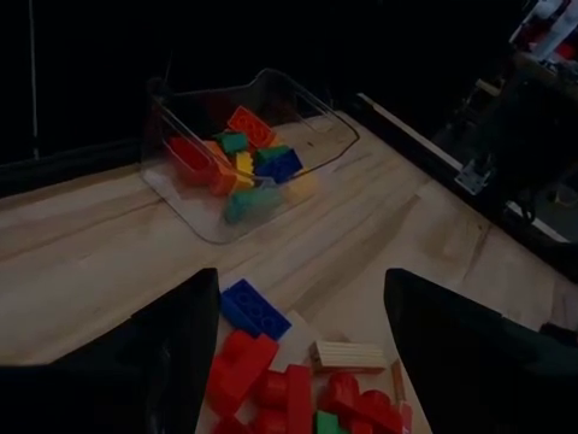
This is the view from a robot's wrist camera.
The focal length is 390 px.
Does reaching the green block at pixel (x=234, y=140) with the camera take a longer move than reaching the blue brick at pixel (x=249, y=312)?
Yes.

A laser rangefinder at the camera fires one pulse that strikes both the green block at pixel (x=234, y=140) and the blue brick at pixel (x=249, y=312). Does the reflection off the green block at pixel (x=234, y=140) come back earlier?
No.

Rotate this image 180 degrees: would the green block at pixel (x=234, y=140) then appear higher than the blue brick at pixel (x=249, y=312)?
No.

